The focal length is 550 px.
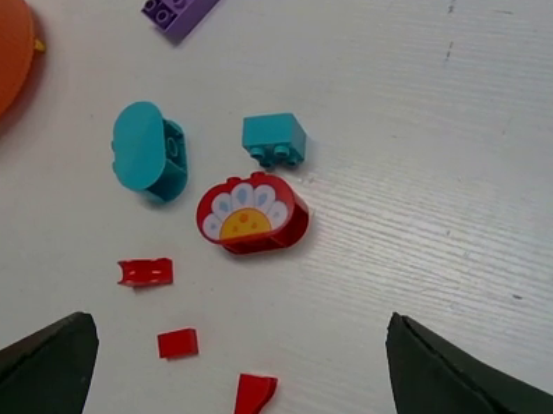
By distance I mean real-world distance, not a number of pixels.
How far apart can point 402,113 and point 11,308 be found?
0.315 m

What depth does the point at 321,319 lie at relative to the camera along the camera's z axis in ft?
1.070

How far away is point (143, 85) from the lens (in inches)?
16.56

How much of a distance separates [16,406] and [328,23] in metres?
0.338

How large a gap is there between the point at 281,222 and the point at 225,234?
36mm

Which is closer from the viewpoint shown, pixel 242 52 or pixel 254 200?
pixel 254 200

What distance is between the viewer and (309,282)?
1.101ft

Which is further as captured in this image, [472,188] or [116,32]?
[116,32]

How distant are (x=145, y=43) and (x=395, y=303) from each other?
0.895 feet

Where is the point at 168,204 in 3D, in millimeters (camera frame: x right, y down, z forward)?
(-76, -2, 384)

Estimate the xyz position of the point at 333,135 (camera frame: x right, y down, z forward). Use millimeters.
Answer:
(36, -45, 358)

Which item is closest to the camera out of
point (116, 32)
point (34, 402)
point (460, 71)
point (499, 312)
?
point (34, 402)

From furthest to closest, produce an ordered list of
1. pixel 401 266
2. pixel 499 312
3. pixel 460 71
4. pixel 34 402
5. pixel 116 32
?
1. pixel 116 32
2. pixel 460 71
3. pixel 401 266
4. pixel 499 312
5. pixel 34 402

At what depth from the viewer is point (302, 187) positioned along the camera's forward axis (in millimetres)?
355

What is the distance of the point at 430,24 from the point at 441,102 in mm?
54

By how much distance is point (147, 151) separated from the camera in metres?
0.363

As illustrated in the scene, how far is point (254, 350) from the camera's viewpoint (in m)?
0.334

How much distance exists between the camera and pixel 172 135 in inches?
14.99

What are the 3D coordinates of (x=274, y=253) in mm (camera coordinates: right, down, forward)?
(-1, 30, 348)

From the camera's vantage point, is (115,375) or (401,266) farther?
(115,375)

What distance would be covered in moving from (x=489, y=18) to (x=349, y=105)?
9.7cm

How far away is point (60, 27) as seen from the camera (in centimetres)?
46.6

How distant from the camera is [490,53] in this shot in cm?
34.0
